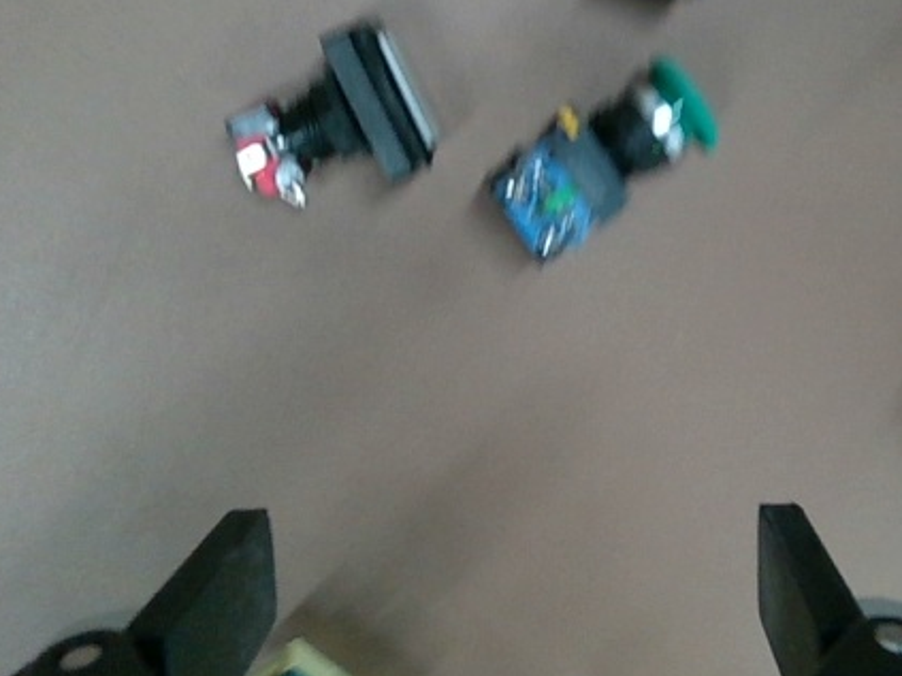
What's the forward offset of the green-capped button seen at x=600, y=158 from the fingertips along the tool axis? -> The green-capped button seen at x=600, y=158: 12.4 cm.
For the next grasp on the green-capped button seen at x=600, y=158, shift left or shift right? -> Pretty sure it's right.
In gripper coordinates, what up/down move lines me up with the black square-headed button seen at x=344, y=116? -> Move the gripper 8.1 cm up.
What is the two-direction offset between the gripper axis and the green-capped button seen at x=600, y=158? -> Shift 2.2 cm right and 6.7 cm up.
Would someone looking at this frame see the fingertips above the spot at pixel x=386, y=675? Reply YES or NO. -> YES.
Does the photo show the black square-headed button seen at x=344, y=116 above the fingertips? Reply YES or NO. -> YES.
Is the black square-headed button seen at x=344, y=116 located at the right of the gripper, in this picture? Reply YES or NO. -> NO.
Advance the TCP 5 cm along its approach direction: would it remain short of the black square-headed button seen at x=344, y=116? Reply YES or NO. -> YES.
